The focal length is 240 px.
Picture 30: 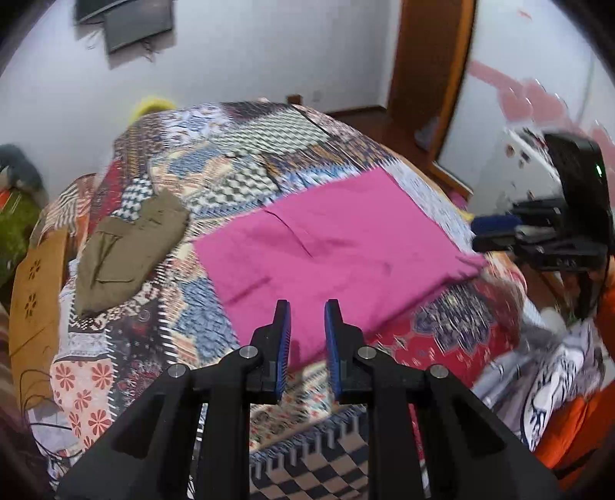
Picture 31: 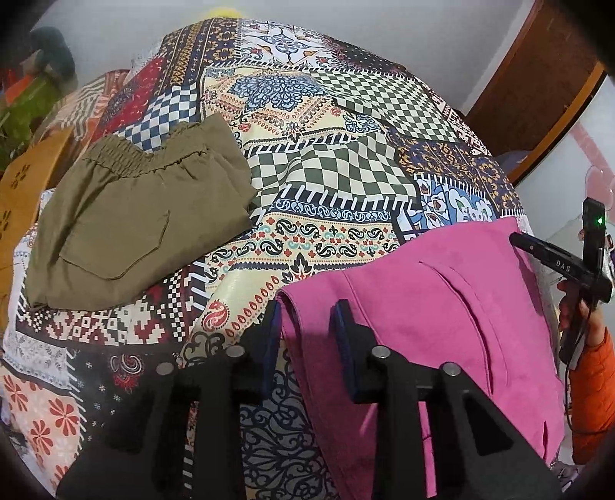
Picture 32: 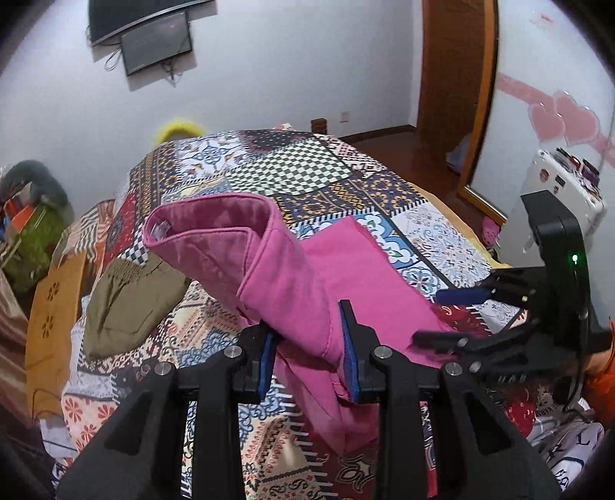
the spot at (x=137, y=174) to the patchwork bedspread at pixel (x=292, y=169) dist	0.489 metres
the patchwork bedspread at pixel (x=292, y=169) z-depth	0.545 metres
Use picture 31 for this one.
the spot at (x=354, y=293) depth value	0.117 metres
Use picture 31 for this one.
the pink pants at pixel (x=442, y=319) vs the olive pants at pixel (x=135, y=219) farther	The olive pants
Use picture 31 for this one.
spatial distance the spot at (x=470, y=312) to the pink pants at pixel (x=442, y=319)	0.021 metres
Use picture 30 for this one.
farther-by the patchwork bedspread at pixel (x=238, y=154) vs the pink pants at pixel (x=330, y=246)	0.195 metres
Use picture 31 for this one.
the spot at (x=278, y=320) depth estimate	0.106 metres
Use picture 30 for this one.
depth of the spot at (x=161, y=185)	0.427 metres
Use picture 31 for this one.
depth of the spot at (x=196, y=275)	0.145 metres
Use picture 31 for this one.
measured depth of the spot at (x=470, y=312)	0.110 metres
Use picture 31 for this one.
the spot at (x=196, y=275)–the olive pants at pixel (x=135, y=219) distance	0.086 metres
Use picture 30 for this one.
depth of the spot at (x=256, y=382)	0.065 metres
